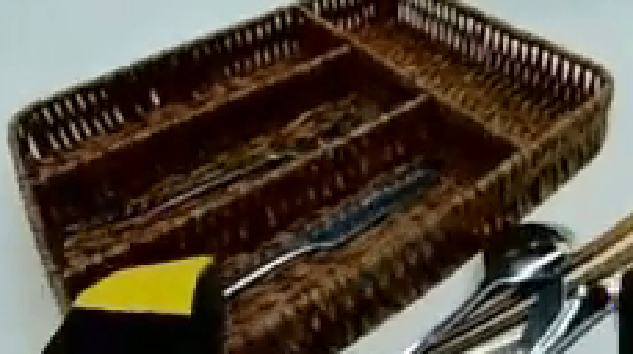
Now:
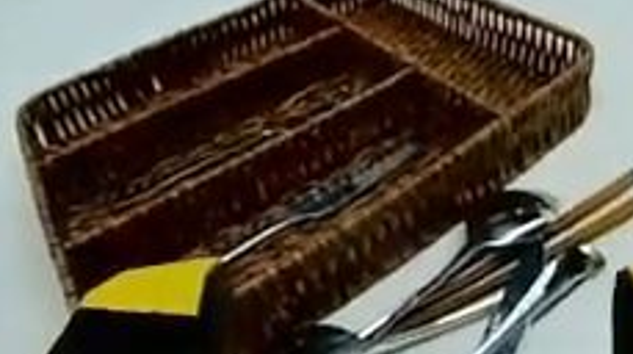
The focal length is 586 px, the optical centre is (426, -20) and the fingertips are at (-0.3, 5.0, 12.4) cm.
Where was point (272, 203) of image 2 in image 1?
[280, 230]
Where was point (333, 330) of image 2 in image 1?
out of view
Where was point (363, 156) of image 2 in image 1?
[375, 183]
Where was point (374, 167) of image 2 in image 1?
[386, 194]
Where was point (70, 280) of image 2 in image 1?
[67, 302]
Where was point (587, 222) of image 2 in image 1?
[605, 257]
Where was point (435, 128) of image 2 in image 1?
[448, 155]
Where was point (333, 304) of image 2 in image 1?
[347, 339]
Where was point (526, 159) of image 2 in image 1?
[543, 190]
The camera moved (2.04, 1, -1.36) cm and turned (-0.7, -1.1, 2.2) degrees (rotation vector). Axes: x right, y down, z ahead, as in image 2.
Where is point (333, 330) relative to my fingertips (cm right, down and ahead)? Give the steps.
Same point in image 1: out of view, so can't triangulate
Depth by eye ≈ 24.3 cm
Right of the camera ≈ -4.5 cm
Down from the camera ≈ 16.8 cm
Offset = (right, down, depth) − fingertips = (-4.5, 16.8, 24.3) − (-0.3, 5.0, 12.4) = (-4.2, 11.8, 11.9) cm
Is that point where the fingertips would close? no
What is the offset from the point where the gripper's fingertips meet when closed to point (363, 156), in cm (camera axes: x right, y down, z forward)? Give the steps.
Same point in image 1: (375, 183)
Lens distortion: small
Corrected for the turn = (375, 183) rotated by (0.7, 1.1, -2.2) degrees = (394, 176)
Disparity in x = 394 − 363 = 31 px
Pixels from centre = 394 − 426 = -32 px
Depth = (focal length × move right − pixels from centre × move ahead) ÷ disparity = (586 × 2.04 − (-32) × (-1.36)) ÷ 31 = (1195.44 − 43.52) ÷ 31 = 1151.92 ÷ 31 = 37.2 cm
Right of the camera ≈ -4.1 cm
Down from the camera ≈ 11.5 cm
Offset = (right, down, depth) − fingertips = (-4.1, 11.5, 37.2) − (-0.3, 5.0, 12.4) = (-3.8, 6.5, 24.8) cm
Is that point where the fingertips would close? no
